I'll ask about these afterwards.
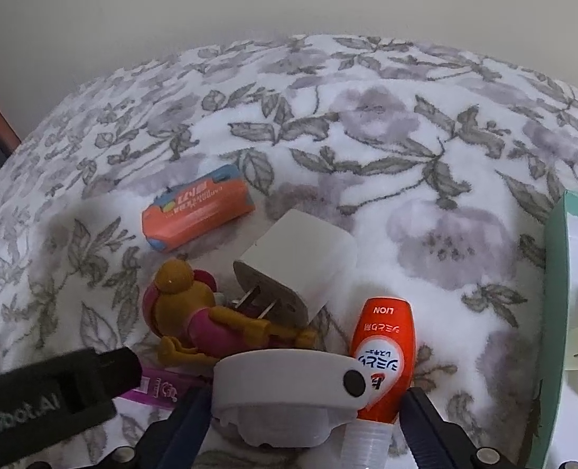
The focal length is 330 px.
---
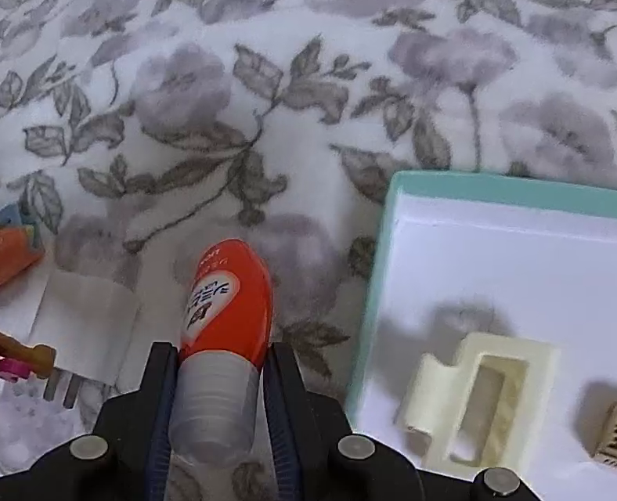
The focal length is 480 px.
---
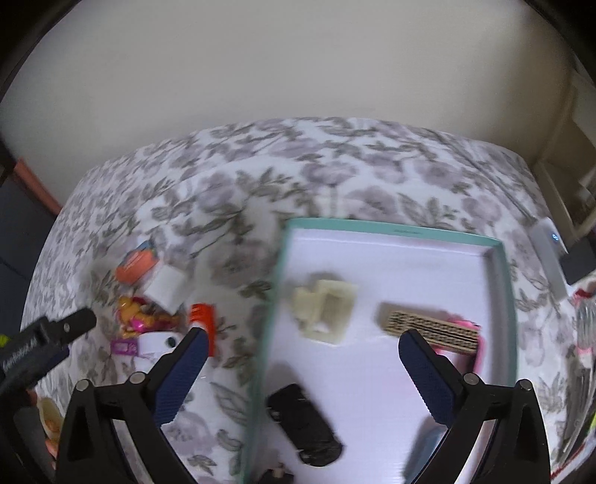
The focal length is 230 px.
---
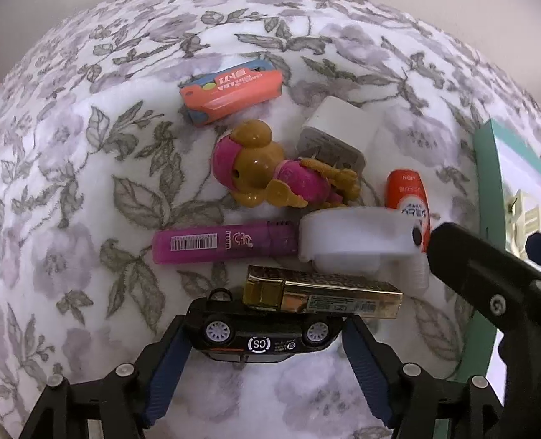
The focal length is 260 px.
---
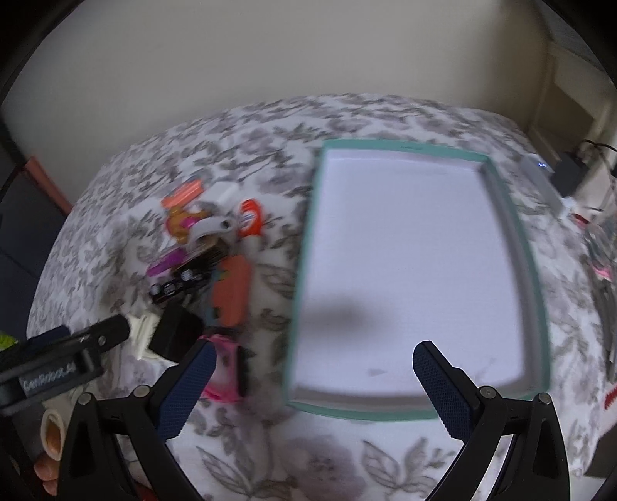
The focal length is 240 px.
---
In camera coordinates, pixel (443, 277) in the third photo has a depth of 19.7 centimeters.
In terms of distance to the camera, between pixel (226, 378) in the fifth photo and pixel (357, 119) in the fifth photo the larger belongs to pixel (357, 119) in the fifth photo.
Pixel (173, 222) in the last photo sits 24.4 centimeters from the camera.
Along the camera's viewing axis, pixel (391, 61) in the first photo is 29.2 centimeters out.
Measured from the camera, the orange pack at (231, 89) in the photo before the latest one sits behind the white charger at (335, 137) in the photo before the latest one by 2.7 centimeters.
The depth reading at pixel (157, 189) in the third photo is 32.4 centimeters.
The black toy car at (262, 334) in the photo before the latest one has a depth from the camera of 10.0 centimeters.
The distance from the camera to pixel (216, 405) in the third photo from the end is 17.4 centimeters.
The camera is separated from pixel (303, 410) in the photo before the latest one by 11.3 centimeters.
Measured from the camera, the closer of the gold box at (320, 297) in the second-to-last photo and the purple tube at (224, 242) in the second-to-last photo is the gold box.
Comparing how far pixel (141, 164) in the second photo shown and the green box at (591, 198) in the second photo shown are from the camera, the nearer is the green box at (591, 198) in the second photo shown.
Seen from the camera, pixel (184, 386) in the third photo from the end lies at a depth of 7.3 centimeters.
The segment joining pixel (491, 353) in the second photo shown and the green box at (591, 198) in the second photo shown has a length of 7.6 centimeters.
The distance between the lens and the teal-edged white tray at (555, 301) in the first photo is 11.2 centimeters.
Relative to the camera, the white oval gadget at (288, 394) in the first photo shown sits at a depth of 8.6 centimeters.
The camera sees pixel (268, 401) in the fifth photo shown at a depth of 17.4 centimeters.
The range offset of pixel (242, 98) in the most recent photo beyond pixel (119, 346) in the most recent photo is 21.9 centimeters.
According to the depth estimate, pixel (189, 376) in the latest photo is 7.9 centimeters from the camera.
